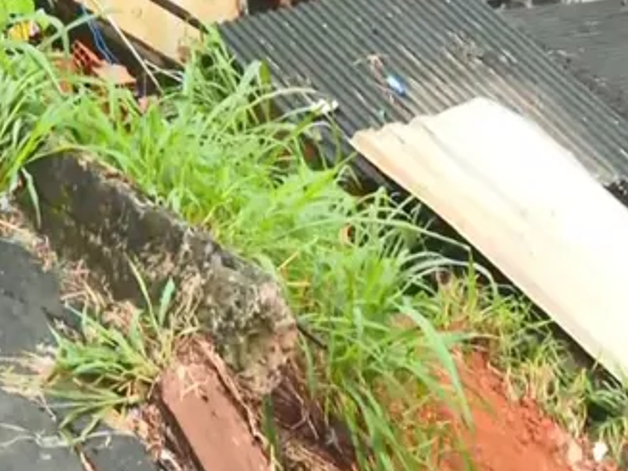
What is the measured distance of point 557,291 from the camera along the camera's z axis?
607 cm

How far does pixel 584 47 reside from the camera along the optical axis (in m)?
8.82

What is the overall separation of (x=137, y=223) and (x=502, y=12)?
197 inches

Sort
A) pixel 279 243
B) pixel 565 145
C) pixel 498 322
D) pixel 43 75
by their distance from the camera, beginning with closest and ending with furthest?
pixel 279 243
pixel 43 75
pixel 498 322
pixel 565 145

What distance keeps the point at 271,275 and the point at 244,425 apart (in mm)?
441

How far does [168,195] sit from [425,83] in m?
3.43

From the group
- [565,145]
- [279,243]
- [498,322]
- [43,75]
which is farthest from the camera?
[565,145]

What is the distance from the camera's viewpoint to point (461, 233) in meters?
6.27

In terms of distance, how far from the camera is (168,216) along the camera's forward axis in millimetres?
4039

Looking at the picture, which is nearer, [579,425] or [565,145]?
[579,425]

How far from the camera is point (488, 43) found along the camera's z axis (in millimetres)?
8006

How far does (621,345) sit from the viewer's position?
5899 mm

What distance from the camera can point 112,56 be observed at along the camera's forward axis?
6973 millimetres

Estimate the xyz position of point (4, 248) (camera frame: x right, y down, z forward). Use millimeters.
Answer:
(-981, 43, 4379)

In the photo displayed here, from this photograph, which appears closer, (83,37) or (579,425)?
(579,425)

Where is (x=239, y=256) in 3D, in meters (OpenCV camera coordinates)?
(-0.21, 0.06, 3.88)

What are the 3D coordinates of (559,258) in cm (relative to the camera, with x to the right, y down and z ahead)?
(110, 10, 623)

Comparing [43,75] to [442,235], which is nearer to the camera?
[43,75]

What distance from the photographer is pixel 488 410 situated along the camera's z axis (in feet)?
16.7

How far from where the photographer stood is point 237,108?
16.4 ft

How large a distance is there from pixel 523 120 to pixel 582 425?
2.00 m

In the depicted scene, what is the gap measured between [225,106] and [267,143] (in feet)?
0.82

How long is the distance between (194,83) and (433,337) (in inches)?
67.9
